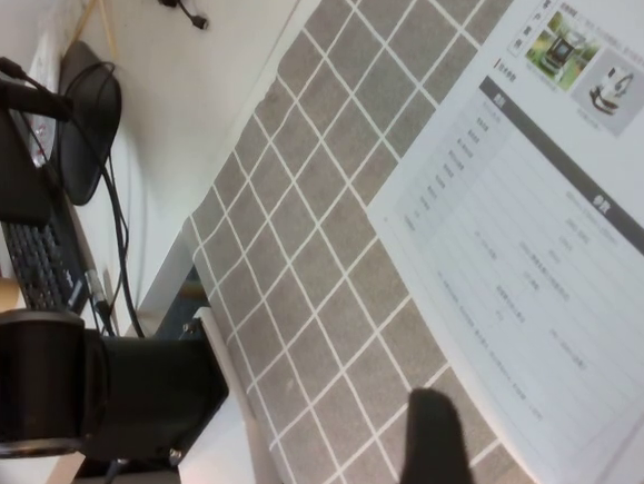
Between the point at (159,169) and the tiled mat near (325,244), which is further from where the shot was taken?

point at (159,169)

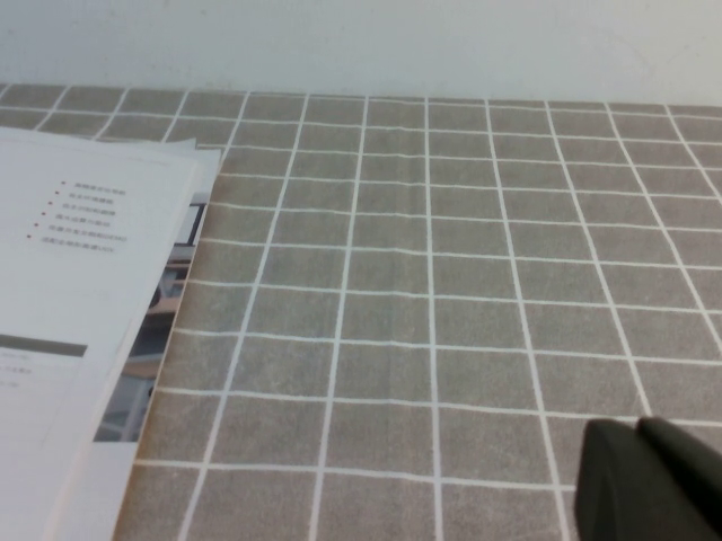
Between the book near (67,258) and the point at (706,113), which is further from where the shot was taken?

point at (706,113)

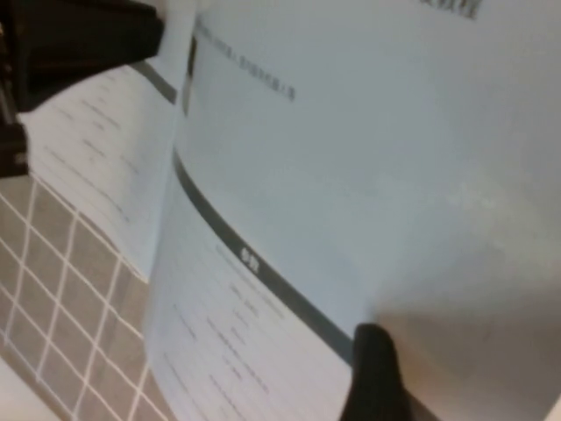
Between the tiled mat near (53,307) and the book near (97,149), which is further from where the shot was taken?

tiled mat

